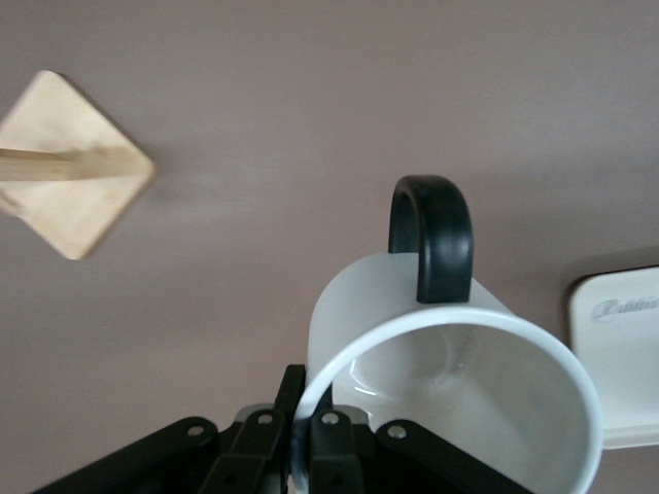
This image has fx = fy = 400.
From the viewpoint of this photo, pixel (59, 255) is 48.8 centimetres away.
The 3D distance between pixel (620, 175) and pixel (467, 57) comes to 21.4 centimetres.
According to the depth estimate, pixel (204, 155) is 45.8 centimetres from the camera.
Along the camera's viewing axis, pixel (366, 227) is 46.3 centimetres out.
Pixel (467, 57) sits 42.5 centimetres from the camera.
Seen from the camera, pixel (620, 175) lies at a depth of 43.8 centimetres.
